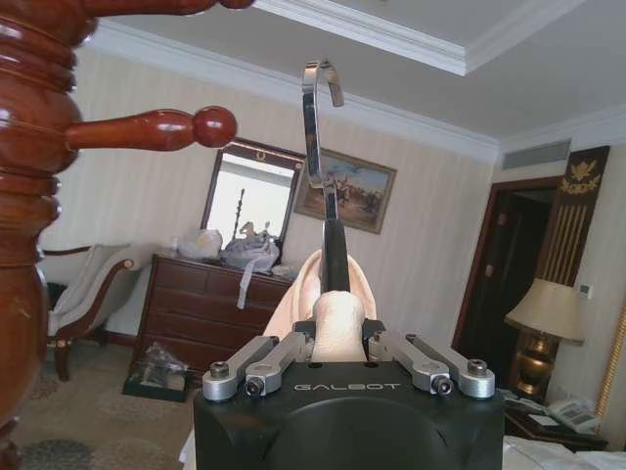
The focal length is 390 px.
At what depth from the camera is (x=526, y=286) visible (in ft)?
11.063

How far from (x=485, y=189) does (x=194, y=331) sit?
9.514ft

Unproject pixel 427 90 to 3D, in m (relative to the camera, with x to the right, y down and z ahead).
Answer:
(0.850, -1.128, 2.887)

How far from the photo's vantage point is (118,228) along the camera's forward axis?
3.153 metres

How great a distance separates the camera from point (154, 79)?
122.74 inches

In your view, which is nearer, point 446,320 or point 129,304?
point 129,304

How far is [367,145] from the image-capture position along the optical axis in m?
3.449

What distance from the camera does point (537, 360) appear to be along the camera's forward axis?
2348mm

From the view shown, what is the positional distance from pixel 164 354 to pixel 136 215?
1.170 meters

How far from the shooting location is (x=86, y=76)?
9.957 ft

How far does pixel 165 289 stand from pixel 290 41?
1946 millimetres

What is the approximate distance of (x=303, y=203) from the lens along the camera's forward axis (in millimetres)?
3377

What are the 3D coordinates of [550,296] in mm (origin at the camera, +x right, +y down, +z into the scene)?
(1416, 335, 2303)

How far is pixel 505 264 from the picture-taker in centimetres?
355.2

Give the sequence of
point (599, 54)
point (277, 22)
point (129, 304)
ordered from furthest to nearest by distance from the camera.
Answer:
point (129, 304), point (277, 22), point (599, 54)

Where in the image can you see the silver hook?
[311,118]

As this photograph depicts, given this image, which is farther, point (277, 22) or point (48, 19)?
point (277, 22)

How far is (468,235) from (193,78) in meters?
2.834

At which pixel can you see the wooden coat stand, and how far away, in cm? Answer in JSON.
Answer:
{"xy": [148, 128], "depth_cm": 27.2}
